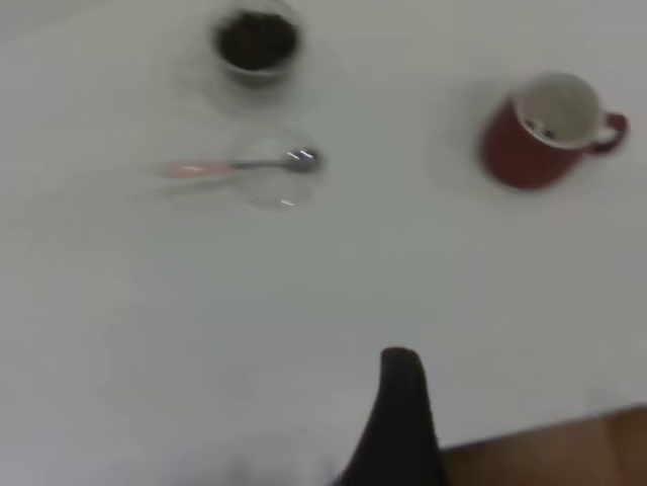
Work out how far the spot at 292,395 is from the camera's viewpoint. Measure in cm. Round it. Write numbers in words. fifty-three centimetres
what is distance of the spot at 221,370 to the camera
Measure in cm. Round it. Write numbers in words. fifty-three centimetres
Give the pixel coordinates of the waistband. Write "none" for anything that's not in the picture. none
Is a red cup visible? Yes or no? yes
